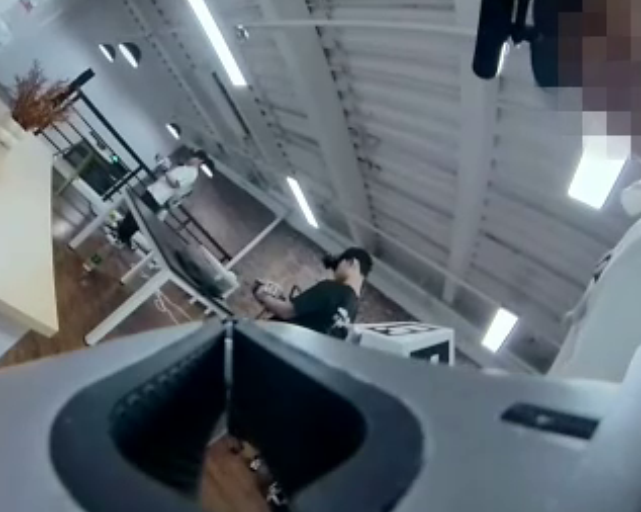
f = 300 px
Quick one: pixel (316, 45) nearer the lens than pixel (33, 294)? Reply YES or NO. NO
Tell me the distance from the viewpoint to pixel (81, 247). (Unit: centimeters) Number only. 222.7
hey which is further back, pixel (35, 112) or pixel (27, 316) pixel (35, 112)
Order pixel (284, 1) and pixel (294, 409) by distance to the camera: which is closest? pixel (294, 409)
